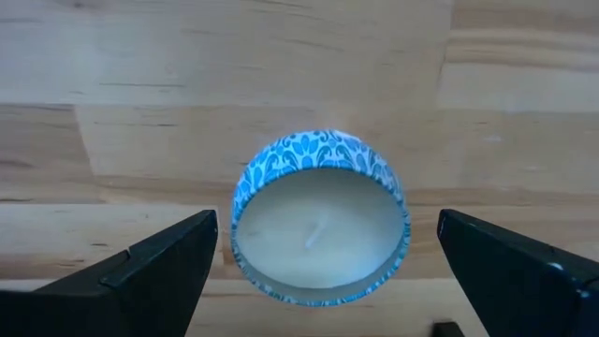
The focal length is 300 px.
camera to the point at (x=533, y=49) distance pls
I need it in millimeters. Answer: about 111 mm
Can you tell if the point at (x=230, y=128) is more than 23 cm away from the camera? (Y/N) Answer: N
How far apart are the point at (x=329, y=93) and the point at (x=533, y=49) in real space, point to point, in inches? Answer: about 3.0 in
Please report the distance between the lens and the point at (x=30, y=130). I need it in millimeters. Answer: about 119 mm
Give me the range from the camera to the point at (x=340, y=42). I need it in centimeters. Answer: about 10.8 cm
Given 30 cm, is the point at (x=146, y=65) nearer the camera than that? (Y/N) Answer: Y
